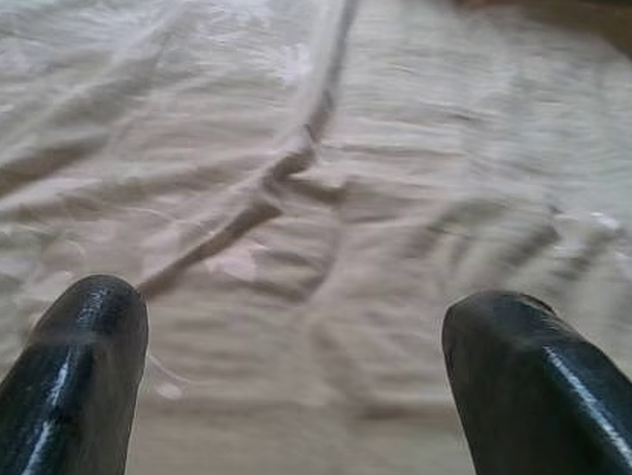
<question>Tell me whether point (x=5, y=98) is closer to the camera than point (x=408, y=310).</question>
<answer>Nope.</answer>
<question>What's the range from the camera to point (x=444, y=32)? Tell me briefly.</question>
<answer>0.568 m or so.</answer>
<question>How far does the camera sit from point (x=532, y=318)? Tell me briefly.</question>
<answer>Looks like 0.087 m.</answer>
